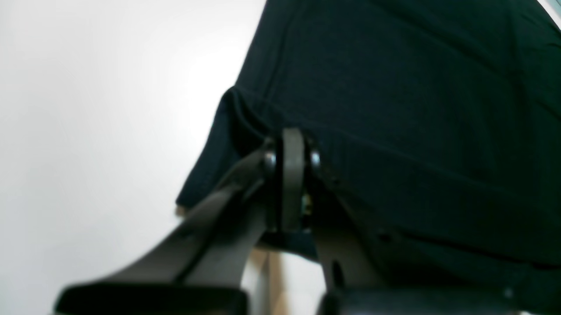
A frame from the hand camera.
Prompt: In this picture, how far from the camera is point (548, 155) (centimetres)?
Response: 21.8 cm.

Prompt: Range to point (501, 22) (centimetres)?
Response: 24.8 cm.

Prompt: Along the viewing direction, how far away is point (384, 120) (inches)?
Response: 7.2 in.

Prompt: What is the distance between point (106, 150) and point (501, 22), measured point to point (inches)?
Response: 14.9 in.

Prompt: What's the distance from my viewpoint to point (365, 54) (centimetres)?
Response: 19.3 cm.

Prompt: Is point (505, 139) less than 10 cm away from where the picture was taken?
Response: No.

